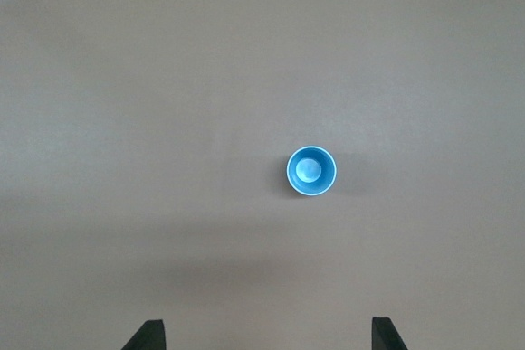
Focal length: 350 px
The real width of the cup is roughly 0.086 m.
The distance between the lens and the cup is 0.648 m.
